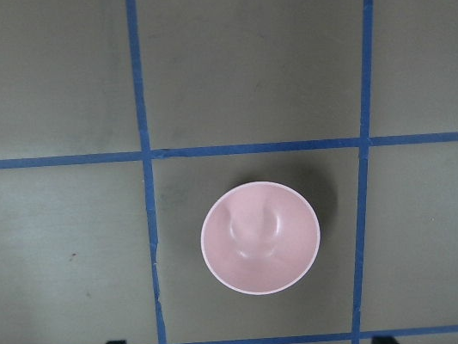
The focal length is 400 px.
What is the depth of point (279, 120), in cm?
42.0
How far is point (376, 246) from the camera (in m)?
0.457
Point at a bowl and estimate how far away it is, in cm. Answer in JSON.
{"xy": [259, 238], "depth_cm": 44.8}
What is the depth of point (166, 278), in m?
0.462
